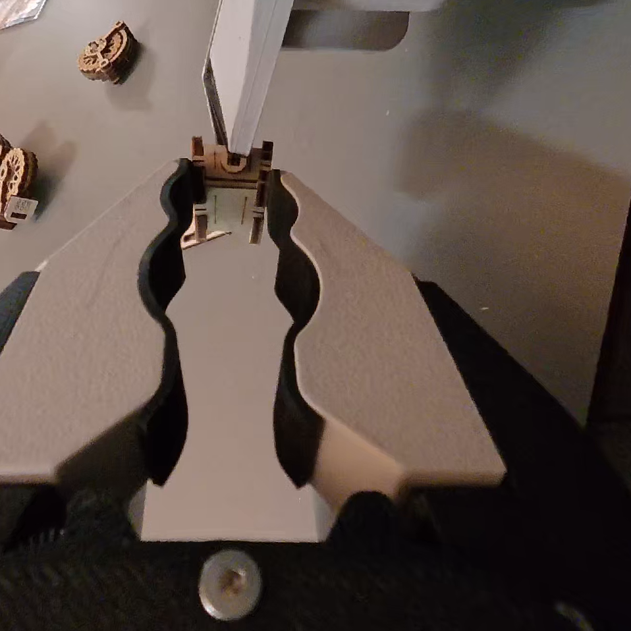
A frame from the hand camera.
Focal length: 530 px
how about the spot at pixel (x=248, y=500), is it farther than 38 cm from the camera no
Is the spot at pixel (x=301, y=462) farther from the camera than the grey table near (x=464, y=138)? no
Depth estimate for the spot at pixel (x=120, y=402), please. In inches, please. 2.8 in
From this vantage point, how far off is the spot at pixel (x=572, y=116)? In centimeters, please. 17.4 cm
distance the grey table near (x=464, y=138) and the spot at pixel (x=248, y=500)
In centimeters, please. 14.2 cm
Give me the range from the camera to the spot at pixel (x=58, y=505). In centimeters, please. 6.4 cm
